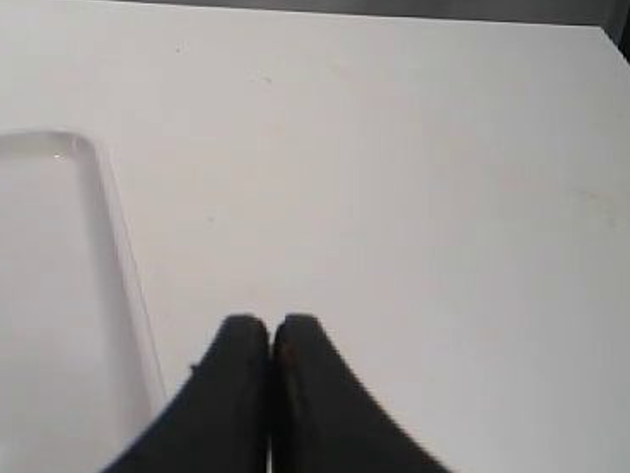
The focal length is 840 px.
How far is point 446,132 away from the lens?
1.804 ft

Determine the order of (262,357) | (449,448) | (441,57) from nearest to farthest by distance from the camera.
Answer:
(262,357) → (449,448) → (441,57)

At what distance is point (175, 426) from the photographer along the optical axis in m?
0.086

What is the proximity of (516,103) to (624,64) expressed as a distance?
0.125 metres

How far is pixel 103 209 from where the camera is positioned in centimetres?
43.6

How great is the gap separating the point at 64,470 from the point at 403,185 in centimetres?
26.0

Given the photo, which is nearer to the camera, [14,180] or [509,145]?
[14,180]

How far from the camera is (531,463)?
1.141 ft

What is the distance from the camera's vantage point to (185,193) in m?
0.463

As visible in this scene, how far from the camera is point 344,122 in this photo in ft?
1.791

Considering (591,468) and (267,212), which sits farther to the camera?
(267,212)

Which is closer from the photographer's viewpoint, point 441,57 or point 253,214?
point 253,214

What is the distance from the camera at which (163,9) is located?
26.13 inches

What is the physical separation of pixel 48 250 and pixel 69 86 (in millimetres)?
175

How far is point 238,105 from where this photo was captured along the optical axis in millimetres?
549

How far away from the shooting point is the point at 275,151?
50.9 centimetres

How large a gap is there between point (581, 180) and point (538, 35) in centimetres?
21.6

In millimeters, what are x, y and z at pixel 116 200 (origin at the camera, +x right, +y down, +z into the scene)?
(-105, -19, 440)

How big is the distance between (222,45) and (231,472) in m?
0.571

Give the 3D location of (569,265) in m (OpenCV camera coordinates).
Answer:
(0.132, 0.015, 0.454)

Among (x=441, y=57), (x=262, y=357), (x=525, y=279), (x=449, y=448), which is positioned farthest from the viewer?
(x=441, y=57)

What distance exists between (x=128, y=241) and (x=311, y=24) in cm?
31.8

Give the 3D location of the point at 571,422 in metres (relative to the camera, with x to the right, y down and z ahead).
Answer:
(0.106, 0.077, 0.368)
